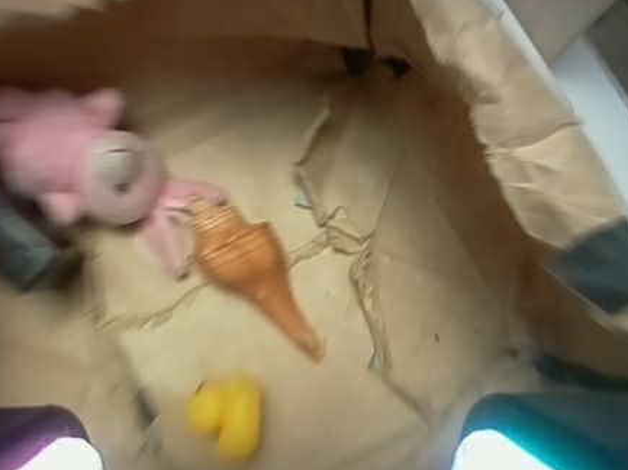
- width of the yellow duck less than 0.018 m? Format: JSON
- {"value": false}
- Down or up in the picture: which way must the shell go to end up at the yellow duck? Format: JSON
- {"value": "down"}
